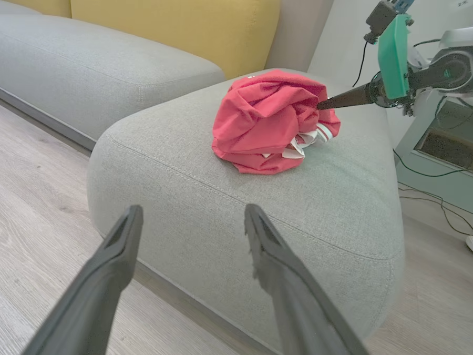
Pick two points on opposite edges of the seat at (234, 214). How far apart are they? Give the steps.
Physical size: about 53.9 cm
Edge pixels: (87, 188), (404, 244)
Apparent size = sqrt((404 - 87)^2 + (244 - 188)^2) = 322 px
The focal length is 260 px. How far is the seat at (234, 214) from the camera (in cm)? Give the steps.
Depth = focal length * physical size / apparent size = 260 * 53.9 / 322 = 43.5 cm
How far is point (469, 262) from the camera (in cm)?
85.4
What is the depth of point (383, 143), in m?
0.61
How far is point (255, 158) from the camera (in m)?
0.38
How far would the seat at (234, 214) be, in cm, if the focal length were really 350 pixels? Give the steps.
Depth = focal length * physical size / apparent size = 350 * 53.9 / 322 = 58.6 cm
